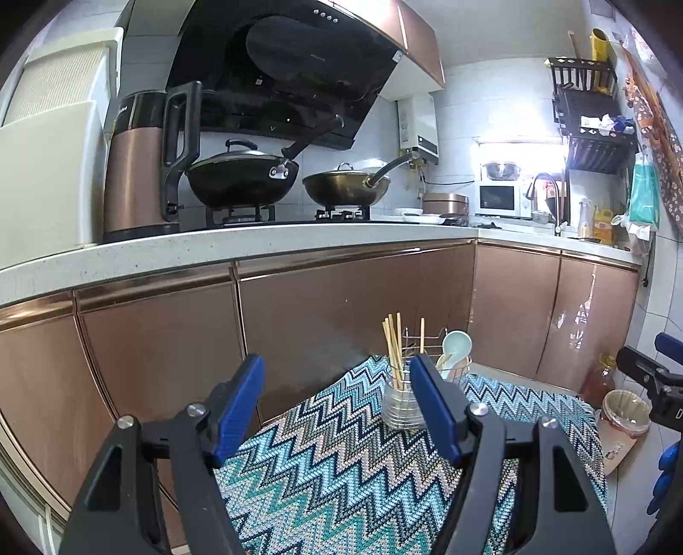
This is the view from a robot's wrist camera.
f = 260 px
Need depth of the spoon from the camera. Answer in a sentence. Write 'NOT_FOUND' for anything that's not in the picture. The spoon has a depth from the camera of 39.6 cm.
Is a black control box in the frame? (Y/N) N
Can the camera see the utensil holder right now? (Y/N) Y
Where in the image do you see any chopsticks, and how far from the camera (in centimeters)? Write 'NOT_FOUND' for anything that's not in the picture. (395, 342), 41.9 cm
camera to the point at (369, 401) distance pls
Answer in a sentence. From where the picture was taken, the point at (369, 401) is about 49.1 cm away.
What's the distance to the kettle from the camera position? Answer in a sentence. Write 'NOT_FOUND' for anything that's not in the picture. The distance from the camera to the kettle is 28.7 cm.
